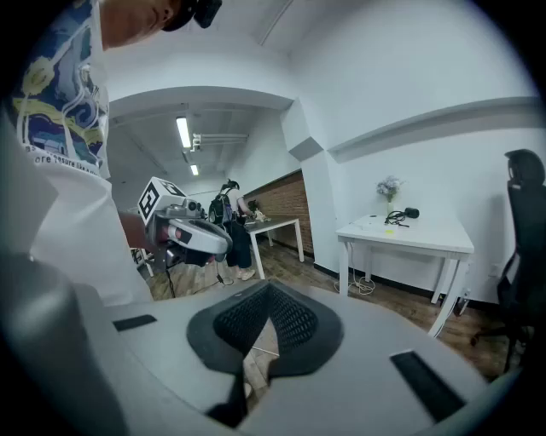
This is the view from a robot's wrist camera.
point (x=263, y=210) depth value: 3.4 meters
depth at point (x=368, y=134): 0.9 meters
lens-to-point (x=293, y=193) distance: 2.2 meters
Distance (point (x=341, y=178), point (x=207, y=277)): 2.6 meters
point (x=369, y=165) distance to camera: 1.0 meters
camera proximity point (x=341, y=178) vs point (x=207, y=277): Point (x=341, y=178)
